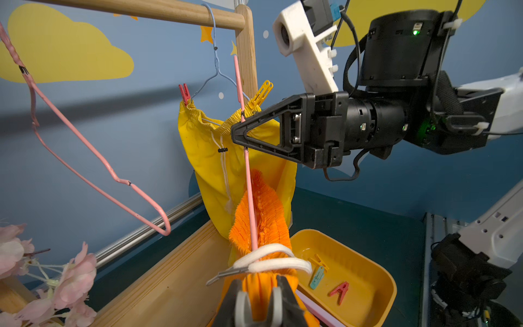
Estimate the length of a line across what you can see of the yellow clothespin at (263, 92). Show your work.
True size ≈ 5.9 cm
Opposite edges: (250, 108), (271, 83)
Apparent size = sqrt((271 - 250)^2 + (108 - 83)^2) = 33 px
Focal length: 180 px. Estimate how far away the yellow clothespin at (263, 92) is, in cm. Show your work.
Distance = focal length * true size / apparent size = 180 * 5.9 / 33 = 32.2 cm
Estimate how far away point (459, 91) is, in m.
0.196
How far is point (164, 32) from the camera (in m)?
0.517
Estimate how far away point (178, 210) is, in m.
0.662
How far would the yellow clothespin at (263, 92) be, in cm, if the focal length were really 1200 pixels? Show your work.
Distance = focal length * true size / apparent size = 1200 * 5.9 / 33 = 214.5 cm
